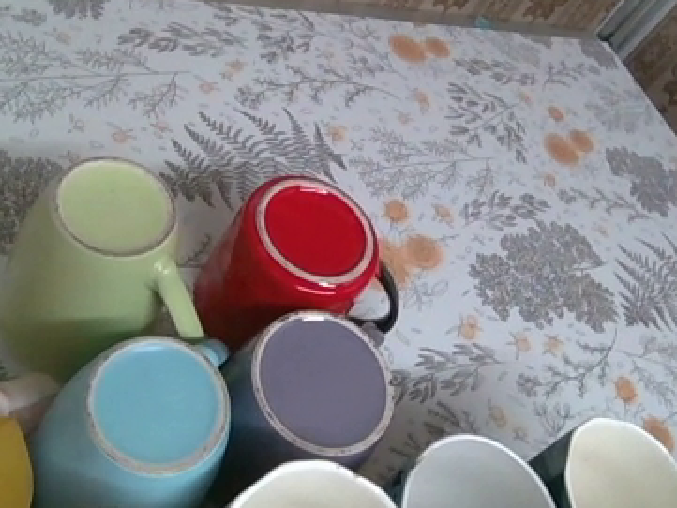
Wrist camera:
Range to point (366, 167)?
Around 57.7 cm
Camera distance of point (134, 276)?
Around 33.3 cm
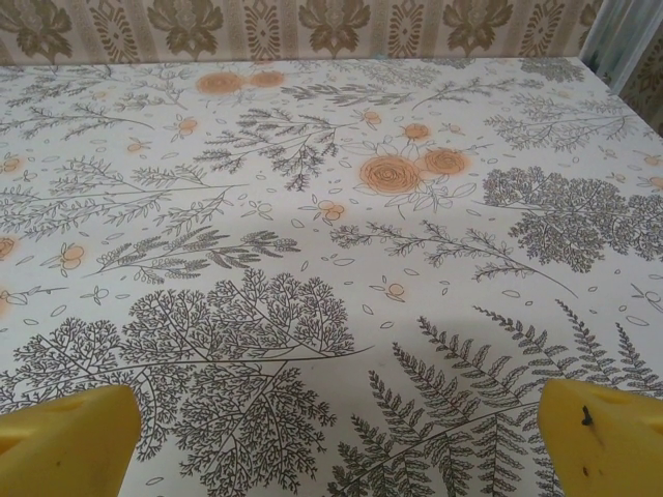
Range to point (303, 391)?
Around 17.1 cm
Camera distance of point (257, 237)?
Around 22.9 cm
